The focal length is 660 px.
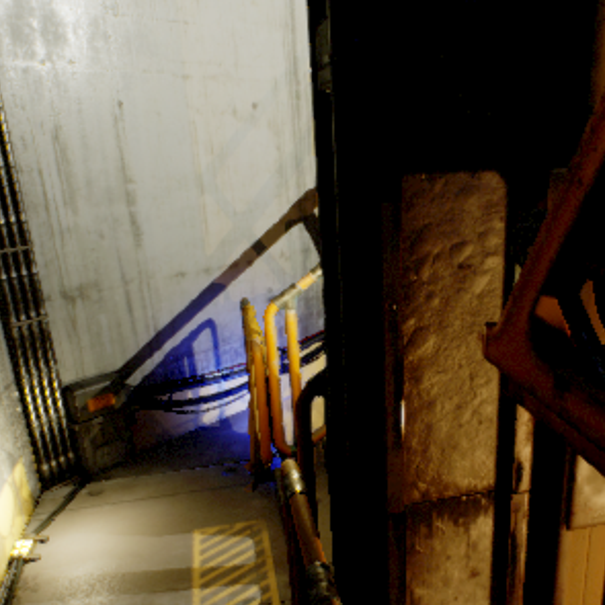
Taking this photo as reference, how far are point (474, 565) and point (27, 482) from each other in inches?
162

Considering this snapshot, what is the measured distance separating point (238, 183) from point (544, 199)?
492cm

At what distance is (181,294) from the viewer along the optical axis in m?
6.45

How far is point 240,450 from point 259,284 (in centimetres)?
182

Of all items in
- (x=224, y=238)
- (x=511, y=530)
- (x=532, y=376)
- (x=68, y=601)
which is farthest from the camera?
(x=224, y=238)

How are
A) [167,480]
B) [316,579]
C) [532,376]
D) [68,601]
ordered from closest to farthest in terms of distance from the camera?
[532,376]
[316,579]
[68,601]
[167,480]

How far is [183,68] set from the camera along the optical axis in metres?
6.20

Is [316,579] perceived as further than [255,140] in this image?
No

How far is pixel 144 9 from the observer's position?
589cm

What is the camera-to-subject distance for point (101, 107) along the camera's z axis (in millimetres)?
5742

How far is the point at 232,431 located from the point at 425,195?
16.1ft

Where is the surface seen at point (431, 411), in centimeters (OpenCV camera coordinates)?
(47, 39, 227)

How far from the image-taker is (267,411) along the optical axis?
16.7 ft

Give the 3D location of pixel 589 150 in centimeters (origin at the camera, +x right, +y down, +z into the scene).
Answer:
(53, -27, 118)

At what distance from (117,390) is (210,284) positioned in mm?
1391

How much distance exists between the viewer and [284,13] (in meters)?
6.85

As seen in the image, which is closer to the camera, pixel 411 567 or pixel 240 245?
pixel 411 567

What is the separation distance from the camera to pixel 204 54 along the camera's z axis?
6.31 metres

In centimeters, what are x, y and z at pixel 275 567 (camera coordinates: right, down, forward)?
(-17, 183, 440)

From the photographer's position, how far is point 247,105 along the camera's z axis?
6.69 metres

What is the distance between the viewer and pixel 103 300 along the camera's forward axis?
19.5ft

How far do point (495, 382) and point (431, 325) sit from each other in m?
0.34

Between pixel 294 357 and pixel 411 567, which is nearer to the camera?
pixel 411 567
